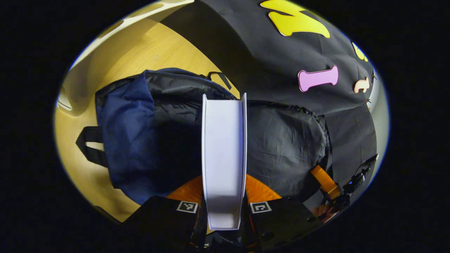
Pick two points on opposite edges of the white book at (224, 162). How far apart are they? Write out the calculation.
Actual size ≈ 4.1 cm
Edge pixels: (201, 162), (246, 162)
Size in pixels = 246 - 201 = 45 px
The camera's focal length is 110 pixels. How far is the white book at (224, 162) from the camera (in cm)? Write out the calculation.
Depth = focal length · actual size / size in pixels = 110 · 4.1 / 45 = 10.0 cm
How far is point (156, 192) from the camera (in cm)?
13.4
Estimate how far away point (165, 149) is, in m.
0.180
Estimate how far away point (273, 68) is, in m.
0.398
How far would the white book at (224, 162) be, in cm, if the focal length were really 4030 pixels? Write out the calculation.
Depth = focal length · actual size / size in pixels = 4030 · 4.1 / 45 = 367.2 cm
